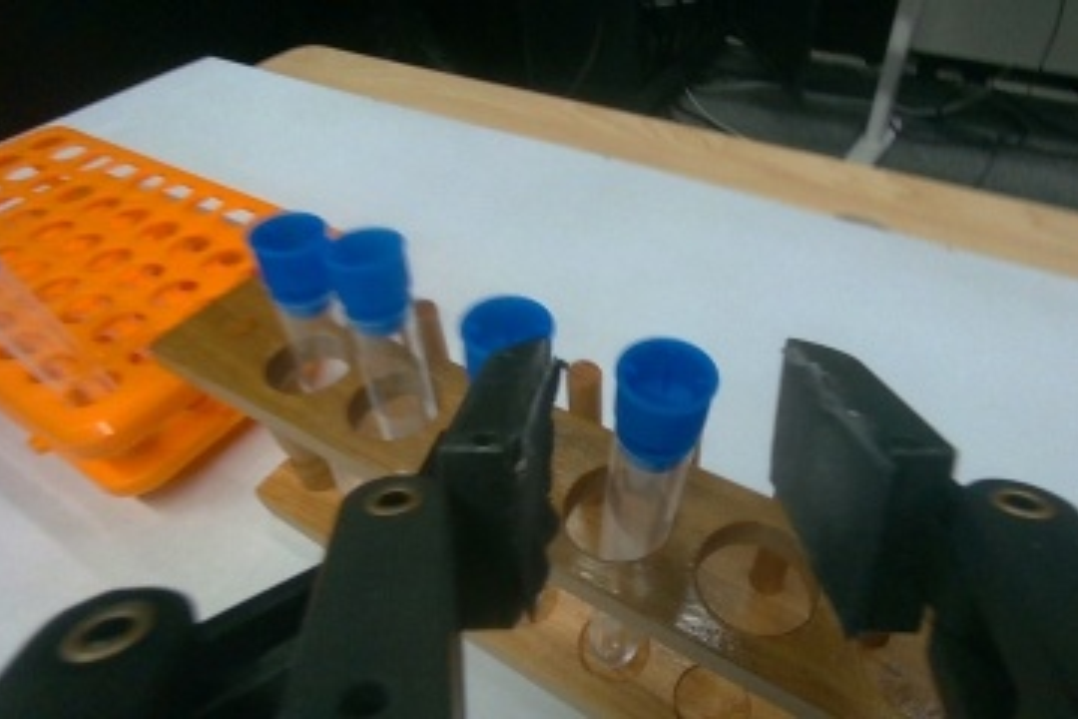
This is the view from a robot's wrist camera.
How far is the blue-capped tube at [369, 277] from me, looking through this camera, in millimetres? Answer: 128 millimetres
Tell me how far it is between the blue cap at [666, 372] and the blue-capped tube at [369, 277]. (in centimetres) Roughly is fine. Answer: 6 centimetres
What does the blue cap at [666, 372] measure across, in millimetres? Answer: 13 millimetres
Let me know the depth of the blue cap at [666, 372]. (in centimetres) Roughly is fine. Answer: 10 centimetres
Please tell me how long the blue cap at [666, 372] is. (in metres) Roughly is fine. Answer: 0.02 metres
